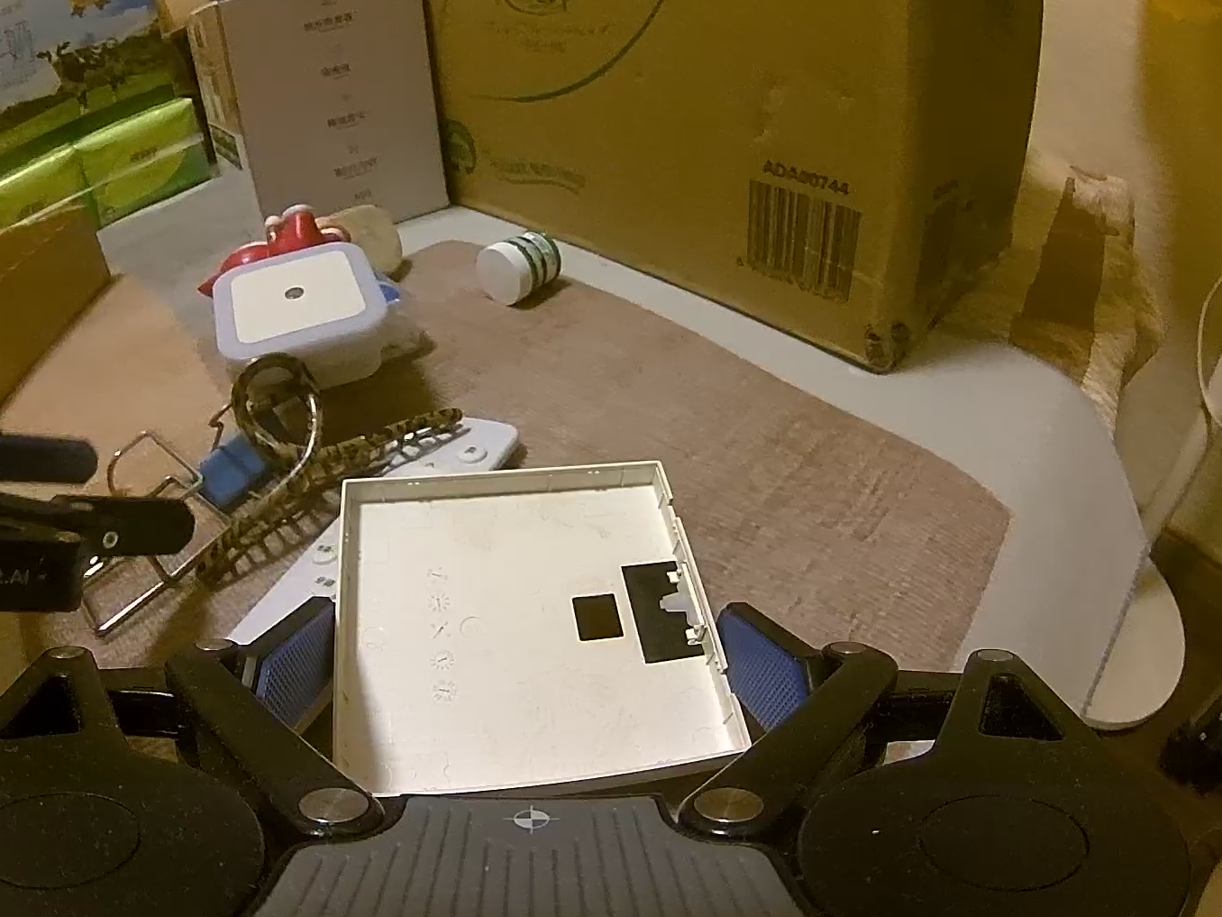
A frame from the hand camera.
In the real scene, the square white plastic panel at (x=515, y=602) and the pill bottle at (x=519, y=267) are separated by 20.6 centimeters, point to point.
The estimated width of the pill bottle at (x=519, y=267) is 4.2 centimeters.
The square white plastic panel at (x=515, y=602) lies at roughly 14.4 centimeters from the camera.
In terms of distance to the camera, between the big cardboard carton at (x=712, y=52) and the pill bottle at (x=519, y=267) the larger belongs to the pill bottle.
